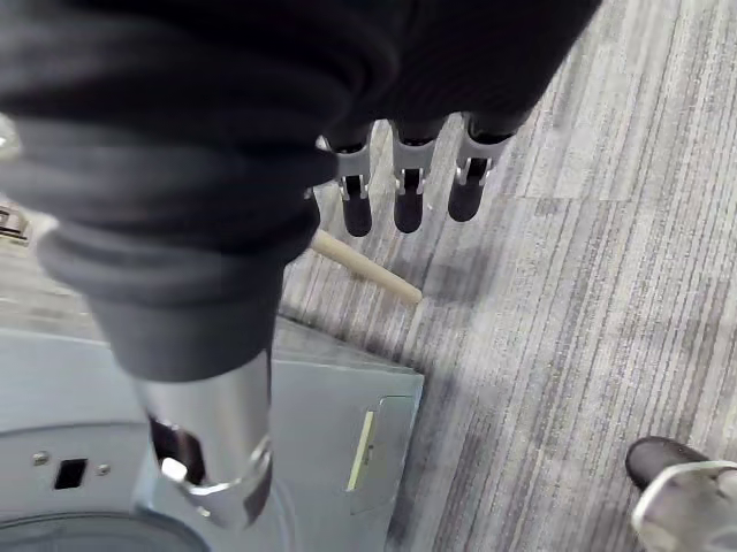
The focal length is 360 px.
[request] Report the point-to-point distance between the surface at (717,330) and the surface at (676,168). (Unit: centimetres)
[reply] They're about 19.6 cm apart.
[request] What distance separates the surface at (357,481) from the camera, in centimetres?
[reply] 40.9 cm from the camera.
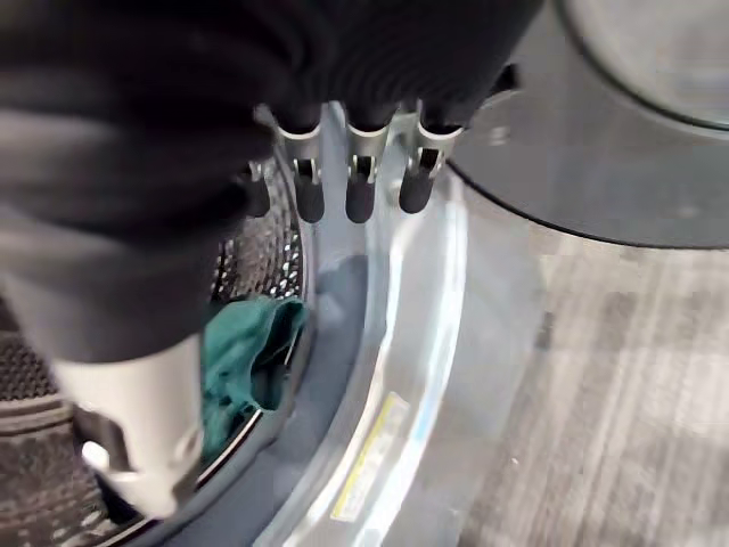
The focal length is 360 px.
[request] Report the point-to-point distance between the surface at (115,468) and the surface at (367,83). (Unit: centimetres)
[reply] They're about 9.7 cm apart.
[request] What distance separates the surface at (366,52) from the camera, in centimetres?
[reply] 6.4 cm from the camera.
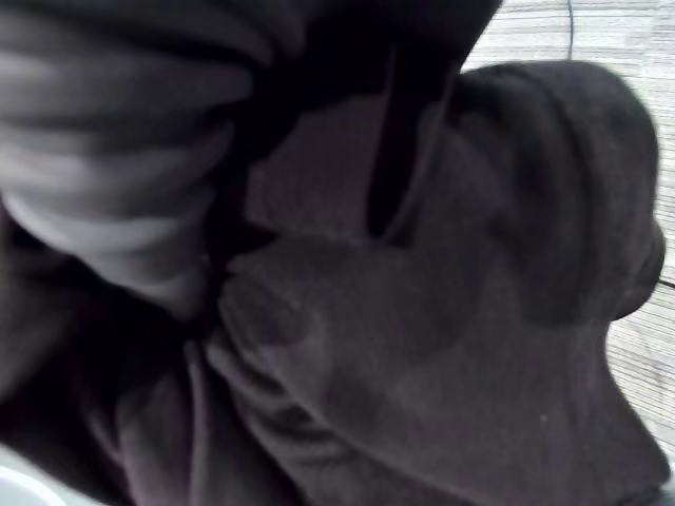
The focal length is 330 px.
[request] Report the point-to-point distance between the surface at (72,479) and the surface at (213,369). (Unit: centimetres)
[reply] They're about 4.5 cm apart.
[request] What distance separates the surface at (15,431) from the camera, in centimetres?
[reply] 8.0 cm from the camera.
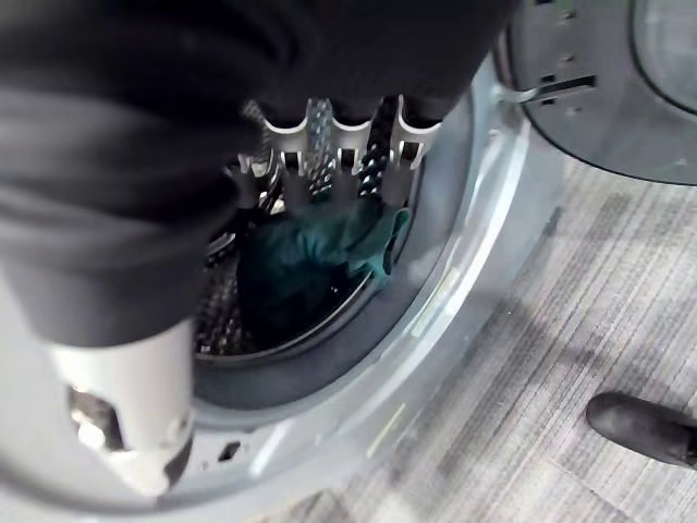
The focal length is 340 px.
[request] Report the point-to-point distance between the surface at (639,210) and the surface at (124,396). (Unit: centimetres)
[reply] They're about 61.2 cm apart.
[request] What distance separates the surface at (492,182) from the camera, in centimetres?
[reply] 31.6 cm from the camera.
